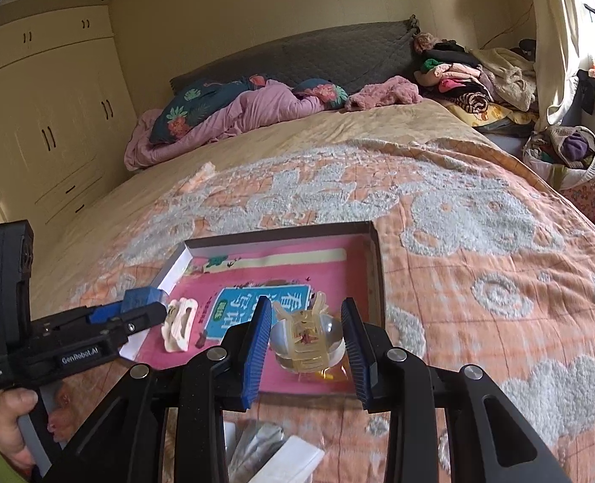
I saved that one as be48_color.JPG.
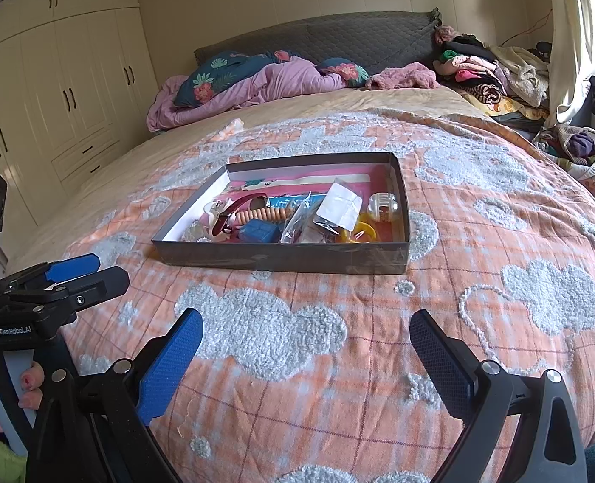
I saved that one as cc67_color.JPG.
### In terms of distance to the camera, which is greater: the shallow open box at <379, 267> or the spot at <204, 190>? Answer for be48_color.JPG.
spot at <204, 190>

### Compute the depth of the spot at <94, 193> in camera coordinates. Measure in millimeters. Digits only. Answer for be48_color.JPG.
1878

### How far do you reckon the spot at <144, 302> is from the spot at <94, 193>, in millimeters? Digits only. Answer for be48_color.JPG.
2512

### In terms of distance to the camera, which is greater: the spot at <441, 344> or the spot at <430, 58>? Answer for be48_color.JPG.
spot at <430, 58>

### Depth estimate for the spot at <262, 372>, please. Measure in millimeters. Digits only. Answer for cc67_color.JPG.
193

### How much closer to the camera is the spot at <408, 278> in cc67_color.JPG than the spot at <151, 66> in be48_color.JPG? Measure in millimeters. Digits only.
1698

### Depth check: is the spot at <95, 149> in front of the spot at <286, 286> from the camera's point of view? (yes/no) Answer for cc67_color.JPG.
no

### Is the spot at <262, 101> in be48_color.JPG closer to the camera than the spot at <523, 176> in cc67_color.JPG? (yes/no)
no

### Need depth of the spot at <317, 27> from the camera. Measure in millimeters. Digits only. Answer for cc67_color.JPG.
1545

